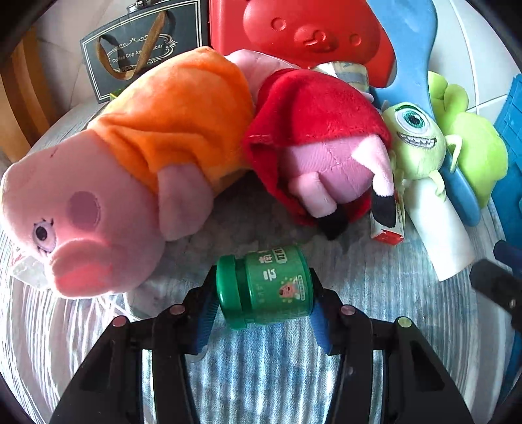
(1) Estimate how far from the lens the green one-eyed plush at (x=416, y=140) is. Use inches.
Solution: The camera is 3.9 inches from the green one-eyed plush at (x=416, y=140).
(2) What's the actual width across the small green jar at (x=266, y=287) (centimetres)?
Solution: Around 4.3 centimetres across.
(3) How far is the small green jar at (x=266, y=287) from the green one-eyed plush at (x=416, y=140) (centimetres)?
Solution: 13.6 centimetres or so.
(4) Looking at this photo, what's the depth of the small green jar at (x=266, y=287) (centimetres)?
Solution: 8.4 centimetres from the camera.
